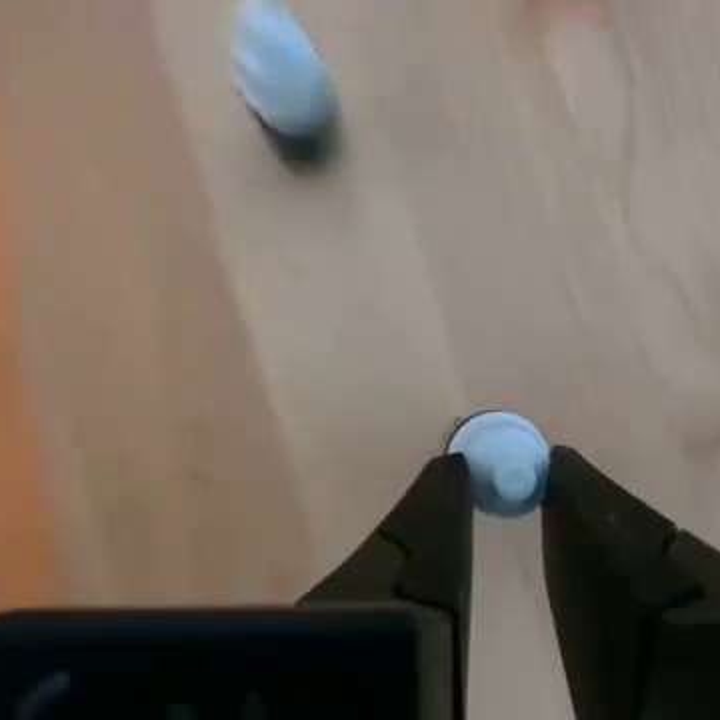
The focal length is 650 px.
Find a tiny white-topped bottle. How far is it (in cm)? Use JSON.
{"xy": [281, 73], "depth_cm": 12.4}
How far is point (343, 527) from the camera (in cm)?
15.4
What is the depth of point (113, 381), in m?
0.157
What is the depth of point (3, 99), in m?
0.164
